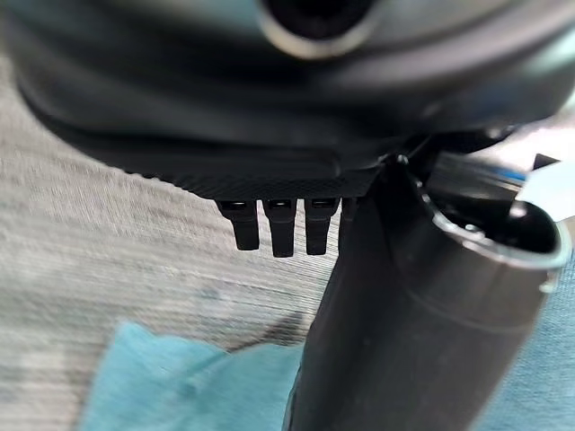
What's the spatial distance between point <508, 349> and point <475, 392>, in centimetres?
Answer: About 1.4 cm.
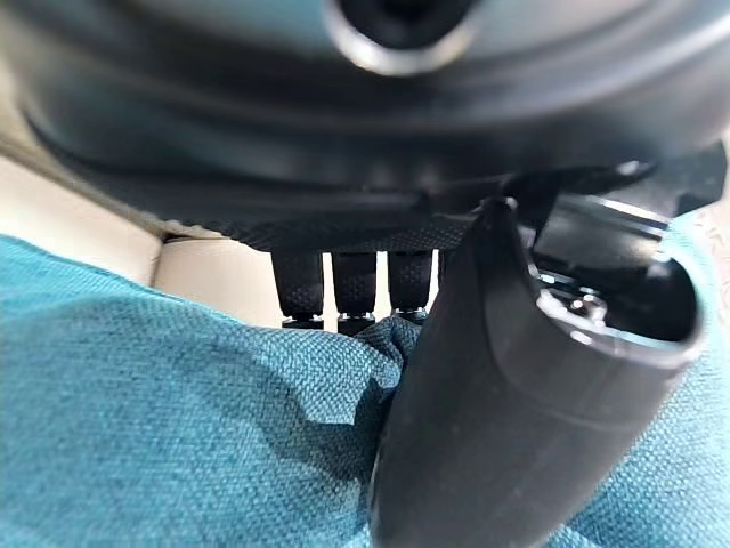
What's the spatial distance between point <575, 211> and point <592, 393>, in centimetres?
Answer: About 3.4 cm.
